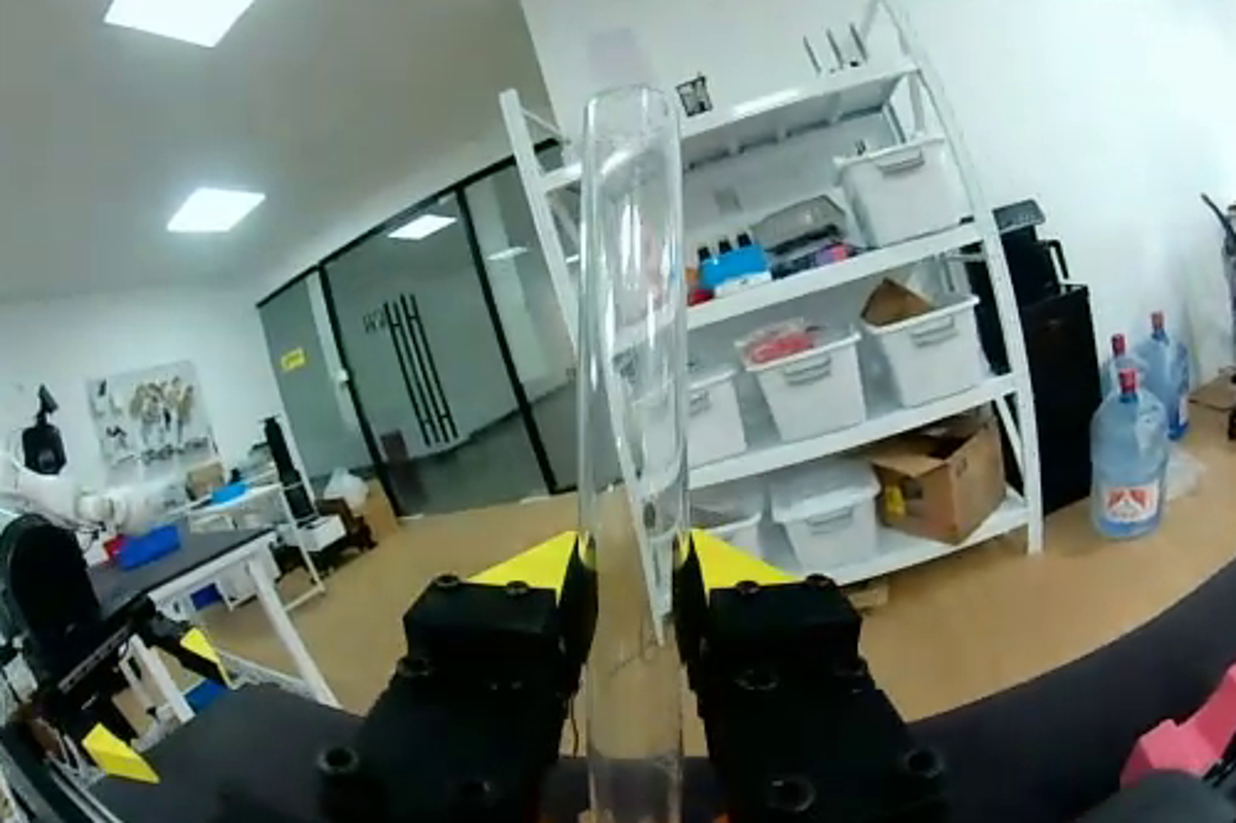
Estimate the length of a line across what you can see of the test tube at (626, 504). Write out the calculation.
Physical size ≈ 1.9 cm
Endpoints: (582, 505), (686, 503)
Size in pixels = √((686 − 582)² + (505 − 503)²) = 104 px
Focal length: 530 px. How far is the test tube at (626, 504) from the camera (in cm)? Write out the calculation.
Distance = focal length × physical size ÷ size in pixels = 530 × 1.9 ÷ 104 = 9.7 cm
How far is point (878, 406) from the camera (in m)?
1.315
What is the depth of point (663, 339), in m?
0.100
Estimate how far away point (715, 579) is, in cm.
8.8
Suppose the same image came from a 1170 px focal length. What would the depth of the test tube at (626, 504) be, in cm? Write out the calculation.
Distance = focal length × physical size ÷ size in pixels = 1170 × 1.9 ÷ 104 = 21.4 cm
